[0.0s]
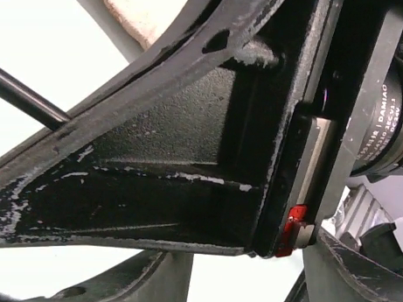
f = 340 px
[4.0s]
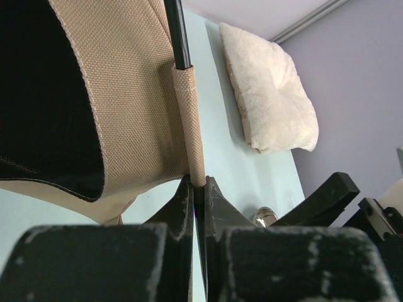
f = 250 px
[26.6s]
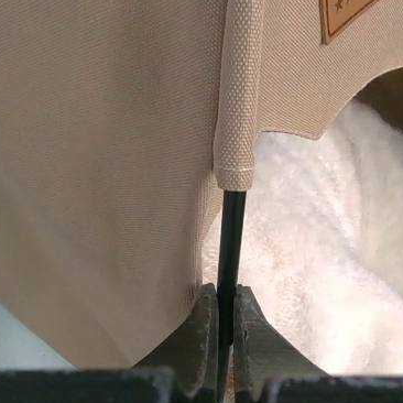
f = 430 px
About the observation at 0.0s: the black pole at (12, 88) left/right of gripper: left
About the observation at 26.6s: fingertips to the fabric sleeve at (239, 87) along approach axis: 0.6 inches
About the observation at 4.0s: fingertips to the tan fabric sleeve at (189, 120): 2.1 inches
